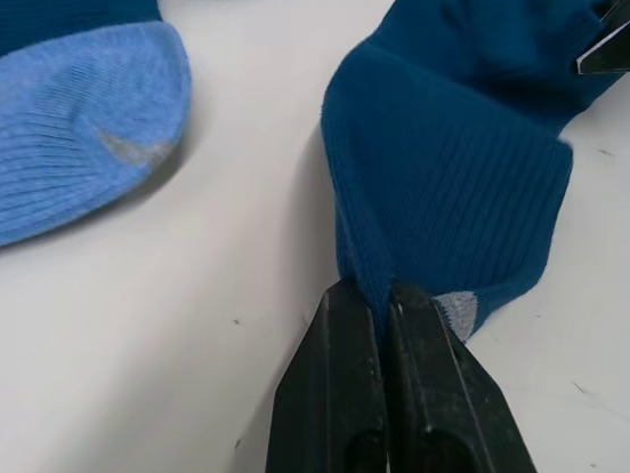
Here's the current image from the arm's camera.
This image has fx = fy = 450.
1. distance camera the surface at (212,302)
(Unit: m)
Estimated at 0.115 metres.
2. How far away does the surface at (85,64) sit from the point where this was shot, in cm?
Its depth is about 15.7 centimetres.
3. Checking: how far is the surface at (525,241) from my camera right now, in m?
The camera is 0.126 metres from the surface at (525,241).
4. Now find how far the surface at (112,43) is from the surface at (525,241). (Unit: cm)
They're about 15.3 centimetres apart.
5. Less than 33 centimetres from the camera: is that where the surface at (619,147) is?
Yes
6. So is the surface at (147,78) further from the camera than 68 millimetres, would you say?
Yes
